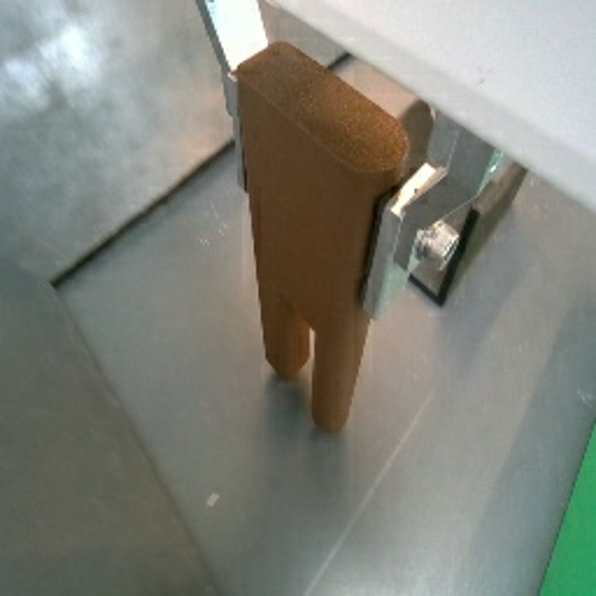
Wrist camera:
What's the depth to the spot at pixel (552, 448) in metres? Return JSON.
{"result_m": 0.228}
What's the depth to the spot at pixel (275, 236) in metres? Return JSON.
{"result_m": 0.156}
What's the depth to the spot at pixel (110, 229) in metres? Return JSON.
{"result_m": 0.305}
What's the depth to the spot at pixel (287, 96) in metres? Return JSON.
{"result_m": 0.121}
What's the depth to the spot at pixel (289, 520) in metres? Return JSON.
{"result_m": 0.214}
What's the depth to the spot at pixel (150, 492) in metres? Return JSON.
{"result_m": 0.208}
Distance, the spot at pixel (287, 96) to the spot at pixel (110, 229) in metres? Return JSON.
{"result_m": 0.238}
